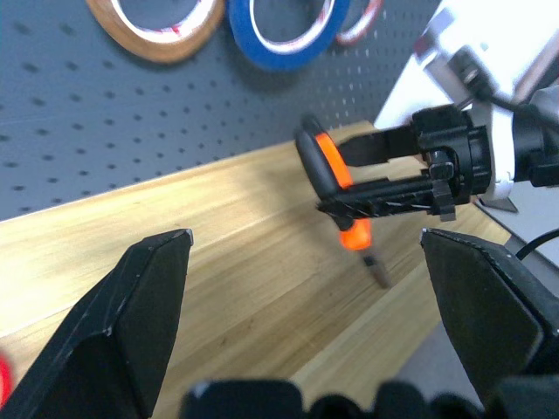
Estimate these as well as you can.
the depth at the surface at [122, 221], in cm?
It's roughly 31.5 cm from the lens.
I want to know how far the pliers @ [335, 179] is from the camera. Use cm.
It's 22.7 cm away.
Depth estimate for the surface at [360, 105], please. Use cm.
54.5 cm from the camera.
Can you tell if the surface at [381, 370] is closer to the camera than the surface at [394, 85]? (yes/no)
yes
Straight-line distance, the surface at [465, 94] to the pliers @ [335, 179], in cm?
That's roughly 8.8 cm.
